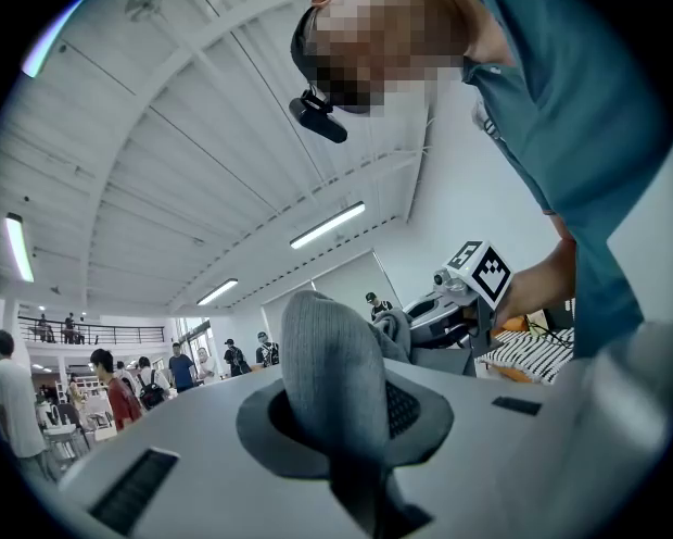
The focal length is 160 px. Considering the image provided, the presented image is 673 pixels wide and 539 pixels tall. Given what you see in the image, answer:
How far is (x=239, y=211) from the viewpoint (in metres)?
1.75

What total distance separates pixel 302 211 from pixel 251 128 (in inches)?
45.20

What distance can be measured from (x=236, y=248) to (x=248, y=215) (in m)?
0.66

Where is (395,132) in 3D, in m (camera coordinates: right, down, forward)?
(0.707, -1.644, 1.556)

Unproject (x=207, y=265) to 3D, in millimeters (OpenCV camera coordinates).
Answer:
(-2163, -67, 2337)

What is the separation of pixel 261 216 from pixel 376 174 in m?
1.59

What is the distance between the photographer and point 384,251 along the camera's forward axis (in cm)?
365.4

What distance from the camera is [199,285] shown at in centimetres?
244.6

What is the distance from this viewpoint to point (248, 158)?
4.059 ft

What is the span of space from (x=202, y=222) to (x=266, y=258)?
4.853ft

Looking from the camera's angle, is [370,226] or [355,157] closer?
[355,157]

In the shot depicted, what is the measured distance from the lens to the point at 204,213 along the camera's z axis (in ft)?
4.93

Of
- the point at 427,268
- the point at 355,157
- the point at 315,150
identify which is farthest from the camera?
the point at 427,268

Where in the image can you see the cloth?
[331,365]

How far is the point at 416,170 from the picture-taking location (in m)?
2.01

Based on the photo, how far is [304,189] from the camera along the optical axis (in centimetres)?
189.2

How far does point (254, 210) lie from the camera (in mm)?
1853

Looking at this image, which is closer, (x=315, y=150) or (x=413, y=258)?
(x=315, y=150)
